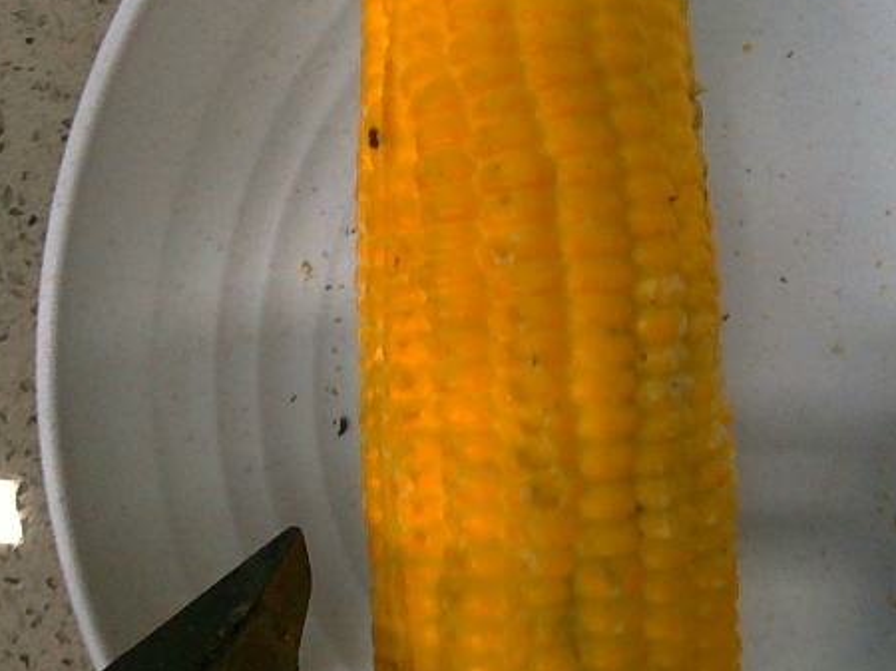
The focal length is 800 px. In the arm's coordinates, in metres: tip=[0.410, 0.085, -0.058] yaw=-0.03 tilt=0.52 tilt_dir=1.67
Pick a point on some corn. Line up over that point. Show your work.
Corn: pixel (548, 448)
Spot straight below the gripper: (614, 547)
Gap right in the picture ≈ -0.007 m
Gap up in the picture ≈ 0.014 m
Picture right, in the arm's axes = (cos(yaw), sin(yaw)) = (cos(-0.03), sin(-0.03)) = (1.000, -0.030)
Picture up, in the arm's axes = (-sin(yaw), cos(yaw)) = (0.030, 1.000)
Move = gap right × picture right + gap up × picture up = -0.007 × (1.000, -0.030) + 0.014 × (0.030, 1.000) = (-0.007, 0.014) m
Goal = tip + move = (0.410, 0.085) + (-0.007, 0.014) = (0.403, 0.099) m
Length of the move = √((-0.007)² + 0.014²) = 0.016 m
Lined up before the move (within 0.02 m)? 0.016 < 0.02, so yes
